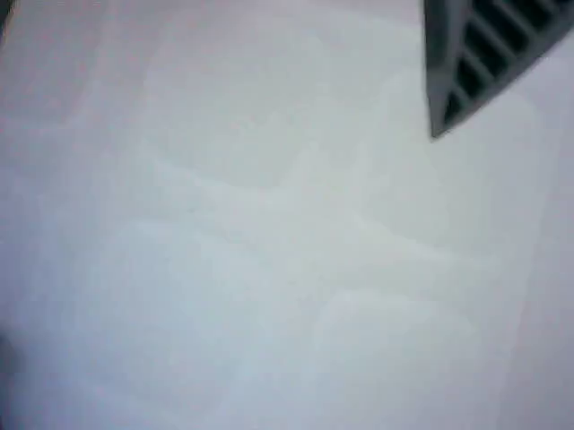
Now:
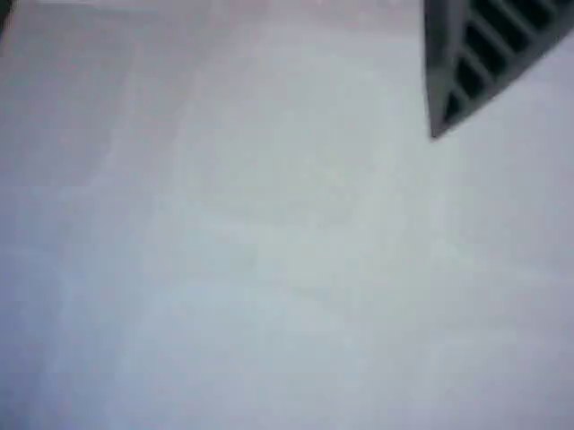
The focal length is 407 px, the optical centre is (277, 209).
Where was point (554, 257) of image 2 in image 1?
[525, 329]
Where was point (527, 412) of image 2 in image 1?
out of view
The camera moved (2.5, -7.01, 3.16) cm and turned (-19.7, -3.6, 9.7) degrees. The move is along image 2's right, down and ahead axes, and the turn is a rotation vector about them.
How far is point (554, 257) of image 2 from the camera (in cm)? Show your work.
Same point in image 1: (525, 329)
Lens distortion: small
Corrected for the turn = (525, 329) rotated by (19.7, 3.6, -9.7) degrees = (560, 142)
Shift in y = 142 - 257 = -115 px
Pixels from centre = 142 - 209 = -67 px
Depth = (focal length * move down - pixels from centre * move ahead) / shift = (407 * (-7.01) - (-67) * 3.16) / (-115) = (-2853.07 - (-211.72)) / (-115) = -2641.35 / (-115) = 23.0 cm
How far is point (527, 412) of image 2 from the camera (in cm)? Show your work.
Same point in image 1: out of view, so can't triangulate
Depth by eye ≈ 27.7 cm
